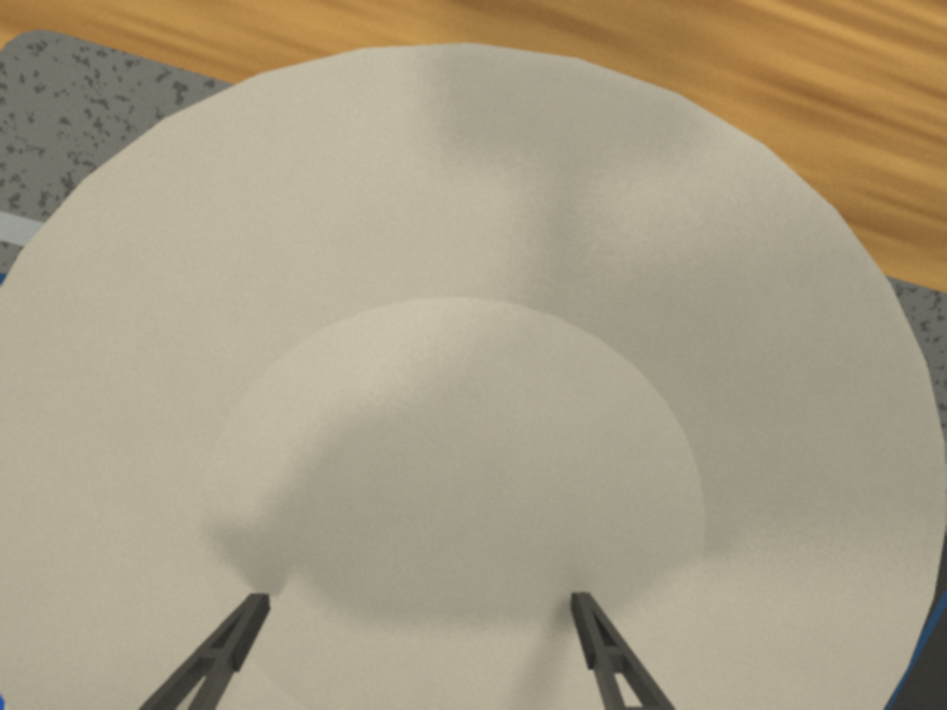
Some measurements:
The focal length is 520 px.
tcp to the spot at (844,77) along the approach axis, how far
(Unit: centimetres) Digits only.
0.8
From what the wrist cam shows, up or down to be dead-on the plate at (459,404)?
up
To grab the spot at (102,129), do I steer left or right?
left
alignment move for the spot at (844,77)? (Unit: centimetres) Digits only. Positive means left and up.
[-10.4, 13.7]
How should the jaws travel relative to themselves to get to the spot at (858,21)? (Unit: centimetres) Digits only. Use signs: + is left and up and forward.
[-10.5, 14.9, 0.8]
